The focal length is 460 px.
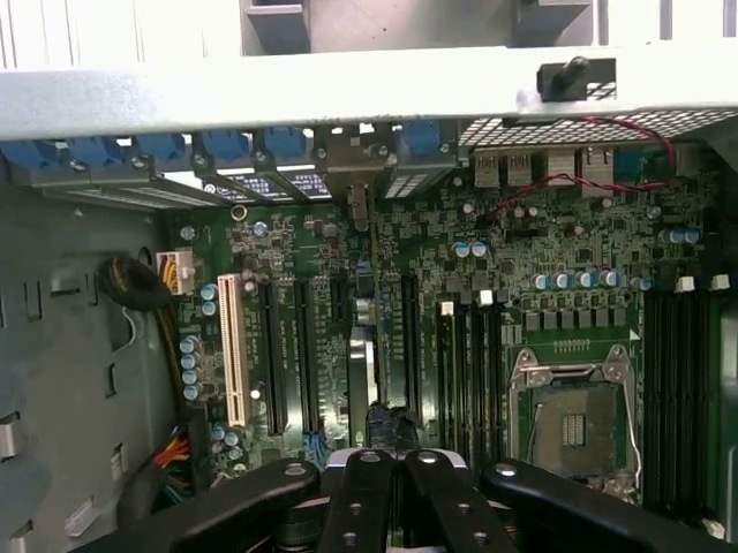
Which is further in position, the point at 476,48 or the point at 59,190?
the point at 59,190

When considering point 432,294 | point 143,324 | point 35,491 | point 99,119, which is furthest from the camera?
point 432,294

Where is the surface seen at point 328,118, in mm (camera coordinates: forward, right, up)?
(110, -10, 40)

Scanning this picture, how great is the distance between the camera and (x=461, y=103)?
0.11 m

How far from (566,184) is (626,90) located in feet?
0.42

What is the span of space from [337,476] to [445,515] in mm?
30

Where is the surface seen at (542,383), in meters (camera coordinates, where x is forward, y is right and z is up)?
(0.265, 0.102, -0.060)

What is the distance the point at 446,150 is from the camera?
0.494 feet

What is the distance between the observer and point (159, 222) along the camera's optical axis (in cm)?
25.8

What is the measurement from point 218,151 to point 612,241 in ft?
0.75

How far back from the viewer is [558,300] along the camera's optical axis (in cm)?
26.6

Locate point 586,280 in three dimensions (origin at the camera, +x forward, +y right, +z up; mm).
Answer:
(258, 125, 1)

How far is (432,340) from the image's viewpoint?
266mm

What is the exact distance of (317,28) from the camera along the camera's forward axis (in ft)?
0.87

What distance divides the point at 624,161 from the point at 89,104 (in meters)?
0.26

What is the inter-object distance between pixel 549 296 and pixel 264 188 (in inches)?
6.84

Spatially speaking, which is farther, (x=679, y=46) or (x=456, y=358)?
(x=456, y=358)

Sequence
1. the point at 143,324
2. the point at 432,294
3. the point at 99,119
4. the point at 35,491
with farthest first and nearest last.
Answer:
the point at 432,294, the point at 143,324, the point at 35,491, the point at 99,119

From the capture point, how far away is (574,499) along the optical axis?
8.9 centimetres

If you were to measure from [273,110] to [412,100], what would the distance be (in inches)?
1.32

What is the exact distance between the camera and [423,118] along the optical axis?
0.365ft

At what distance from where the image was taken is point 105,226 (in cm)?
20.7

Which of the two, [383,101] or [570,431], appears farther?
[570,431]
